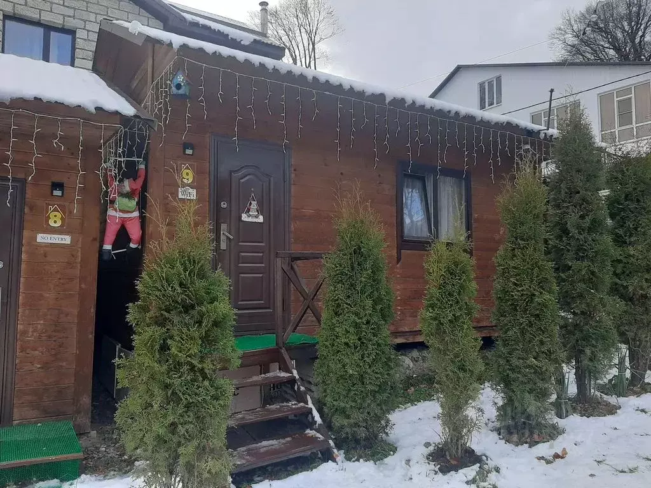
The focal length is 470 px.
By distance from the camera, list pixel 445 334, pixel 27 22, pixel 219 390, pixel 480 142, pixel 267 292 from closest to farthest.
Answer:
1. pixel 219 390
2. pixel 445 334
3. pixel 267 292
4. pixel 480 142
5. pixel 27 22

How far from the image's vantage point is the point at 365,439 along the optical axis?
144 inches

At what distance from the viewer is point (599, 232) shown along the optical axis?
14.6 feet

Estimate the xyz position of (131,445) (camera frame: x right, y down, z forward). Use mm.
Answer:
(-1071, 1117, 2592)

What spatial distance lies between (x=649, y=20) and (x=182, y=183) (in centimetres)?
2725

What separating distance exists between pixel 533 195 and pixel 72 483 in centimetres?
406

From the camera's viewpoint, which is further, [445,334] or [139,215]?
[139,215]

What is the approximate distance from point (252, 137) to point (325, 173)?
0.99 metres

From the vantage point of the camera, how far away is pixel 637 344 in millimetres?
4945

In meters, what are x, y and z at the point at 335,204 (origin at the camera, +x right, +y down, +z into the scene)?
(0.13, -0.47, 5.58)

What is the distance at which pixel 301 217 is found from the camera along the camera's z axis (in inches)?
211

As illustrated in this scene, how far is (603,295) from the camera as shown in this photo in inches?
172

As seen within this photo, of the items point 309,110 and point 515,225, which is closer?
point 515,225

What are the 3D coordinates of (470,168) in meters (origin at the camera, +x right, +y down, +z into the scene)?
(2.10, -1.09, 6.79)

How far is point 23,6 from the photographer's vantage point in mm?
8125

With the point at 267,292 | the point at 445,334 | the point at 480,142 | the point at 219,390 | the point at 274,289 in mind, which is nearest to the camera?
the point at 219,390

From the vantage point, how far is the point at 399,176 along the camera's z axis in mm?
6133

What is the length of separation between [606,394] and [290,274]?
3437 millimetres

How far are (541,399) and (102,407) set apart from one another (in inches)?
163

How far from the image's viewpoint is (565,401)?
13.9 ft

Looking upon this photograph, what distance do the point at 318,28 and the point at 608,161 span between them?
2015 centimetres

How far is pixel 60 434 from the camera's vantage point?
345 centimetres
